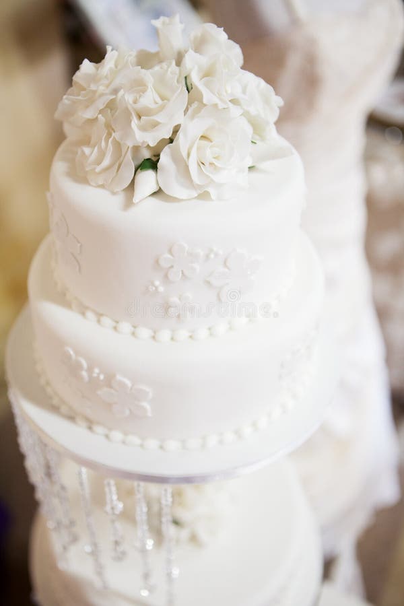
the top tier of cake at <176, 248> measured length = 198 mm.
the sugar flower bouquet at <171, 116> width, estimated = 181 mm.
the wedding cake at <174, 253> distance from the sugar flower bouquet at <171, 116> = 108 mm.
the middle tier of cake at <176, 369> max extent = 240 mm.
